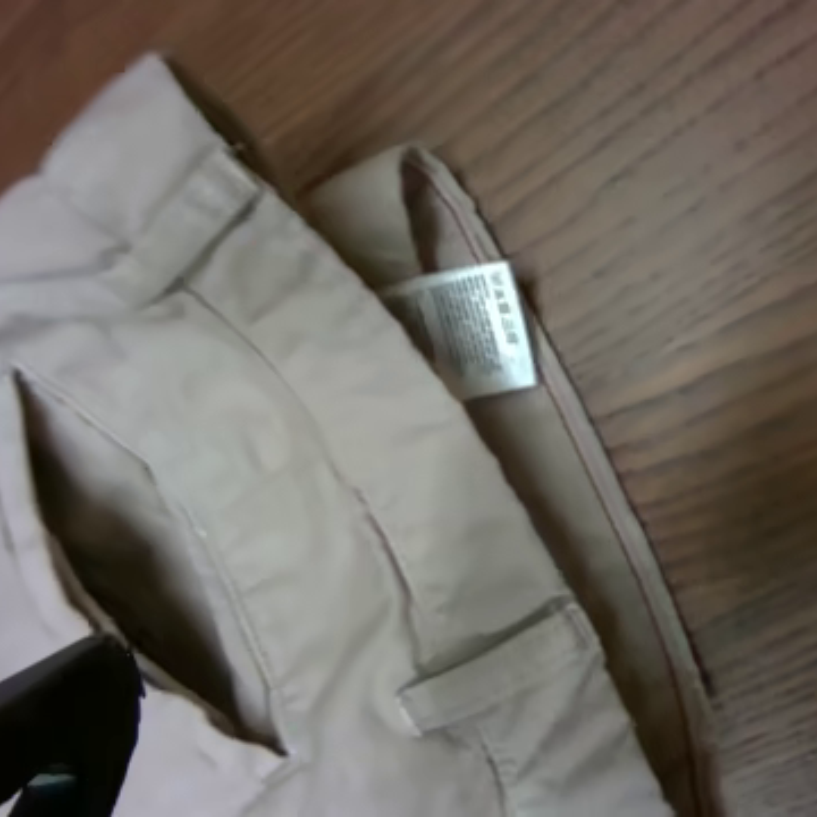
Moving the fabric at (148, 291) over to the white label requires a horizontal shift in the frame to the right.
best vertical move in the frame to get away from the fabric at (148, 291): down
